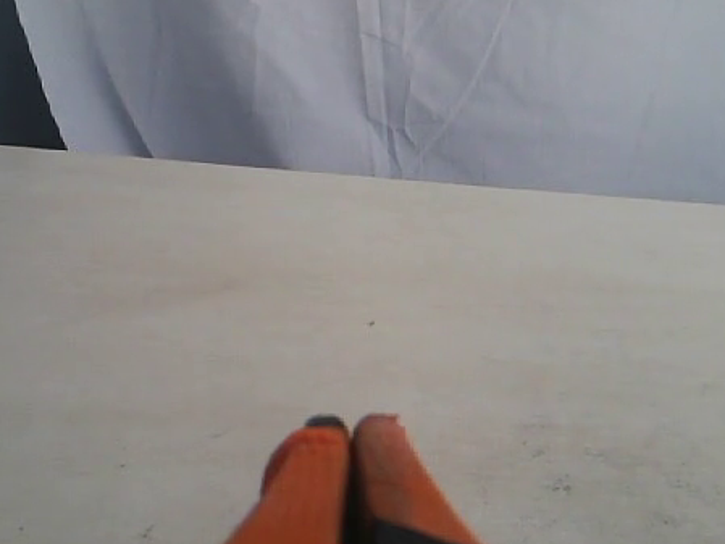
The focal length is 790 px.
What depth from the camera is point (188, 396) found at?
414 millimetres

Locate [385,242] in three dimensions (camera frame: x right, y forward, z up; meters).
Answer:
(0.017, 0.589, 0.022)

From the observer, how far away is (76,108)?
2.572 ft

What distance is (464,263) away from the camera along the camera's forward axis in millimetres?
576

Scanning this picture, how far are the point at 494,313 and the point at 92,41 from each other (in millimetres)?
480

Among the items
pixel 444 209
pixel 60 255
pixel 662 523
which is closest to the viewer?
pixel 662 523

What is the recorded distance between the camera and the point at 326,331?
480mm

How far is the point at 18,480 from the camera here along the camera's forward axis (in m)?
0.35

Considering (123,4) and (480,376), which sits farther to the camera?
(123,4)

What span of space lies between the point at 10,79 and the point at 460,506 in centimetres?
66.2

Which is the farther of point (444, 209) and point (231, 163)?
point (231, 163)

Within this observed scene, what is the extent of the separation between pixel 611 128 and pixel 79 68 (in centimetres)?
52.9

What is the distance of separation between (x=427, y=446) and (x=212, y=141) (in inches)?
19.39

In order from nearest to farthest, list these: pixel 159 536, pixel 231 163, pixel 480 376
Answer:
pixel 159 536, pixel 480 376, pixel 231 163

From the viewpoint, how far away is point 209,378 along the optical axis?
42.9 centimetres

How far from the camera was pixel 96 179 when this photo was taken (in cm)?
61.5

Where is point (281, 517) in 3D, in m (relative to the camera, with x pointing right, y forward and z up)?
(-0.009, 0.086, -0.026)

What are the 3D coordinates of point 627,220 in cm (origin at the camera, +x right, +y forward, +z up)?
(22.5, 68.1, 4.4)

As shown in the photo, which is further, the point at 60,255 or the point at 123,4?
the point at 123,4

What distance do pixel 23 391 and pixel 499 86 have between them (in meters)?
0.55

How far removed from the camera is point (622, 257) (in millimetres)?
620

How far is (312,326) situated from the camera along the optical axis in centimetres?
48.3
